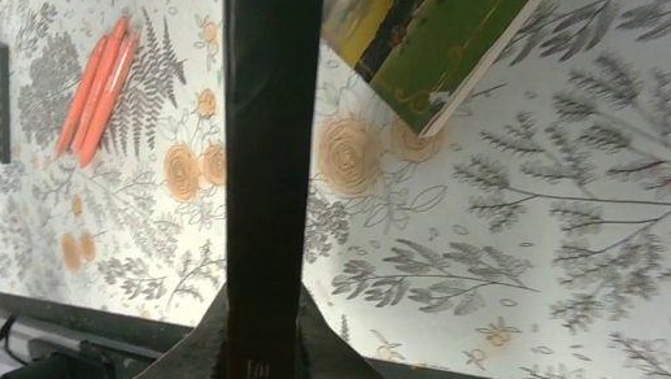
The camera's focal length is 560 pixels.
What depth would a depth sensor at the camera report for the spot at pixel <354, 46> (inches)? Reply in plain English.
Around 10.6 in.

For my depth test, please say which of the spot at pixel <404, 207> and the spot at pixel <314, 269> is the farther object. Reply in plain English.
My answer is the spot at pixel <314, 269>.

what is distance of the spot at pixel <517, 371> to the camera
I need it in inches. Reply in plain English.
Around 9.9 in.

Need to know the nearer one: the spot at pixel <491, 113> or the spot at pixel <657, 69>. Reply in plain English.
The nearer one is the spot at pixel <657, 69>.

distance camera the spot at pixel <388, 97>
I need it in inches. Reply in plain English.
That's 10.3 in.

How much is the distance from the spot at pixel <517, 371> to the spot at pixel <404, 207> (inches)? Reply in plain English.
3.5 in or so.

